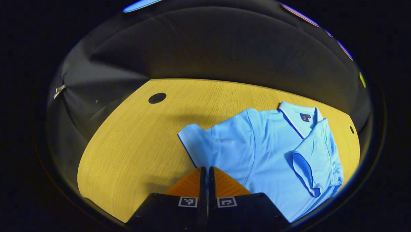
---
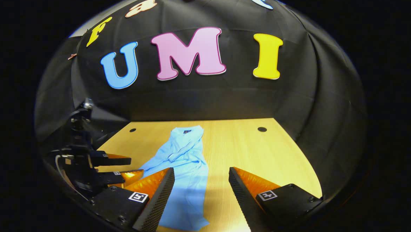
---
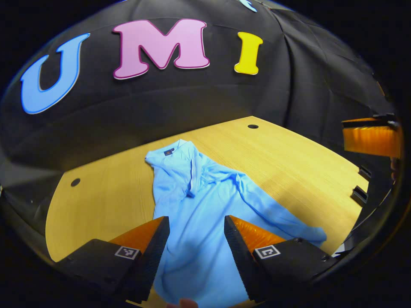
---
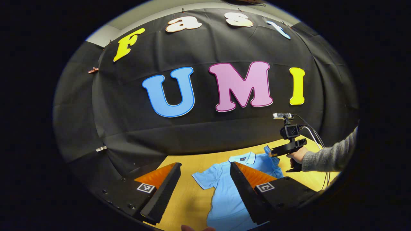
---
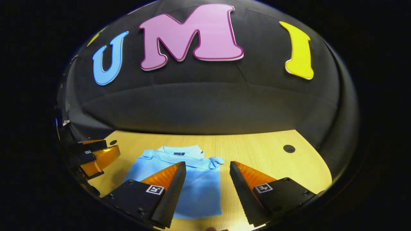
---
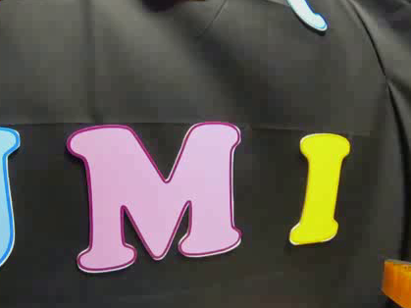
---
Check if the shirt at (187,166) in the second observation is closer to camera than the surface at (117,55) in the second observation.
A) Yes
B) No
A
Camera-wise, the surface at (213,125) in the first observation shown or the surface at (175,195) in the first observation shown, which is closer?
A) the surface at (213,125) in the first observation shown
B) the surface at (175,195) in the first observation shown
B
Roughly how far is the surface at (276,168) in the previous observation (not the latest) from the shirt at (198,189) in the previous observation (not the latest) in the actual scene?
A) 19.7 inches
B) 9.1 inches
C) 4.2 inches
B
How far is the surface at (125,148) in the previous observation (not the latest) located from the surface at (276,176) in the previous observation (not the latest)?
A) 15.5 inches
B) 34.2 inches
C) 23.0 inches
C
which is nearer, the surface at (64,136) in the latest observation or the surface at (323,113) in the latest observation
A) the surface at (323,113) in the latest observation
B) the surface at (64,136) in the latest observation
B
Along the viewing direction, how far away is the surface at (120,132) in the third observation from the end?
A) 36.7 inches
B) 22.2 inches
B
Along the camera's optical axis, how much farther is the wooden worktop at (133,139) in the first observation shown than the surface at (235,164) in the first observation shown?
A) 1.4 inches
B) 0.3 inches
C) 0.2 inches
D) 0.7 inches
A
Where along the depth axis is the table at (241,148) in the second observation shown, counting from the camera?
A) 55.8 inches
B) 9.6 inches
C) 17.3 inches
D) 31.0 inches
C
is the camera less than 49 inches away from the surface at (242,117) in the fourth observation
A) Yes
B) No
A
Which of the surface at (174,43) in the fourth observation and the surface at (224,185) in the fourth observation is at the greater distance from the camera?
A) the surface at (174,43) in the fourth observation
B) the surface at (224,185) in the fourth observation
A
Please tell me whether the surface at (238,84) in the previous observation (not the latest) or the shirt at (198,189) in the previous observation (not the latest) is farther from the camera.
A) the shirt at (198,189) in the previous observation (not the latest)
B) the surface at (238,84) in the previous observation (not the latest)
B
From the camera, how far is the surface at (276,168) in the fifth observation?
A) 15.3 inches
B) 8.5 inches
B
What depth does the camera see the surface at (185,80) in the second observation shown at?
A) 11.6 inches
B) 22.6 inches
B
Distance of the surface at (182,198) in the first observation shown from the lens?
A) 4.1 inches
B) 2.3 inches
B
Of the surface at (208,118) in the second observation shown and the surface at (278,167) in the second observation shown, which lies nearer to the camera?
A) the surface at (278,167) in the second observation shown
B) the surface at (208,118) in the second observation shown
A
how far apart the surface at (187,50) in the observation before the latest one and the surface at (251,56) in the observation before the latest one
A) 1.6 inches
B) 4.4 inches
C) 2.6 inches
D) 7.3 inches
D
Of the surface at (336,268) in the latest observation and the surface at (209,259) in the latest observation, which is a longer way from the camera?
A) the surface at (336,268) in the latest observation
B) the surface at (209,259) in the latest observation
A
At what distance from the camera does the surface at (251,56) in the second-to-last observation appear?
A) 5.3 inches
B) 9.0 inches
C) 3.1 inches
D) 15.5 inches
B
